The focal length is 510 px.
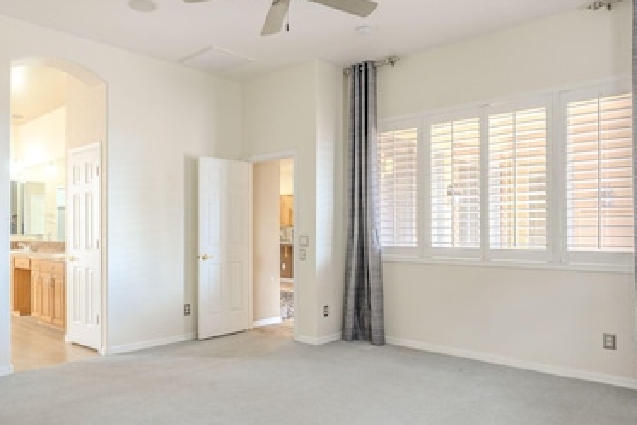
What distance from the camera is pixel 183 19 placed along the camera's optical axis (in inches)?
172

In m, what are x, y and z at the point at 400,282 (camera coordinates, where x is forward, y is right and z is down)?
(5.52, 0.83, 0.75)

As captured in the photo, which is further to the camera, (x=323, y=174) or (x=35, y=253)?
(x=35, y=253)

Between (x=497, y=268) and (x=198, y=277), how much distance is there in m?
3.03

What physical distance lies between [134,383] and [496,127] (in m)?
3.91

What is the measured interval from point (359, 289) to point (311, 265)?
23.5 inches

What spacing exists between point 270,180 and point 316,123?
1.58m

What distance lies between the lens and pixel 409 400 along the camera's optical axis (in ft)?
12.2

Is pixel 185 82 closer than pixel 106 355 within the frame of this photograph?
No

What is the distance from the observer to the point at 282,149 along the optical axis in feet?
19.3

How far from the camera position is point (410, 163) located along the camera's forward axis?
5.54m

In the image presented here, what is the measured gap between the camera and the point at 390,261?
5.60 meters

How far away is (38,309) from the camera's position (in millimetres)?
6464

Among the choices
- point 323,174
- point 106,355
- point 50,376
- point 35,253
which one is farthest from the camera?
point 35,253

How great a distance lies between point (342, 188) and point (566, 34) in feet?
8.00

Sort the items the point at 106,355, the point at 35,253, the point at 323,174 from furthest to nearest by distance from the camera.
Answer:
the point at 35,253 > the point at 323,174 > the point at 106,355

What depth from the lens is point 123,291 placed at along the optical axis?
493cm

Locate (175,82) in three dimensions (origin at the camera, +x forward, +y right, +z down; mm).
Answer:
(5570, -1596, -1422)

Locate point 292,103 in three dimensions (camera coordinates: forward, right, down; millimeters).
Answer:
(5803, -315, -1204)

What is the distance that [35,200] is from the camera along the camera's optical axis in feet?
25.4

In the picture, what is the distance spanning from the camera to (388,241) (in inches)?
221

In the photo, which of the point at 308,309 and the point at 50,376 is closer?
the point at 50,376

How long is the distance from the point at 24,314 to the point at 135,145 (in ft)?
12.4
